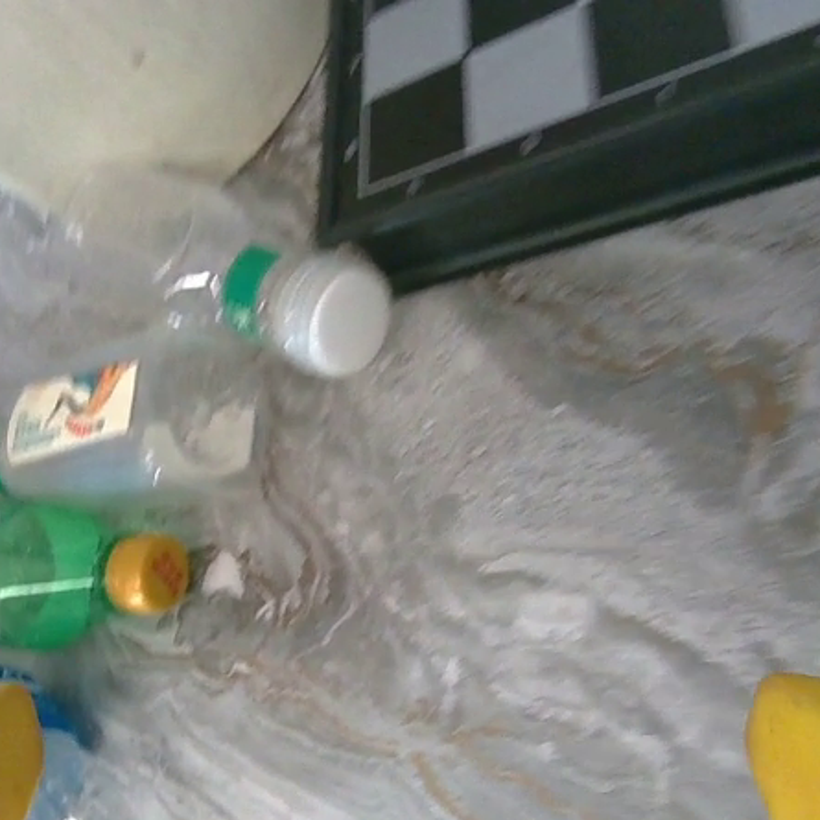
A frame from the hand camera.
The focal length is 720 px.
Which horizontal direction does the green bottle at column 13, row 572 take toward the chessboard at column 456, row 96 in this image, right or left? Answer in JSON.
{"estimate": "right"}
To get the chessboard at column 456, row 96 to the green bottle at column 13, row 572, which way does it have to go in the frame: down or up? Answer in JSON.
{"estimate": "down"}
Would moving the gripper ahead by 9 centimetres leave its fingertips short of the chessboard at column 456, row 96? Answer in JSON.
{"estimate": true}
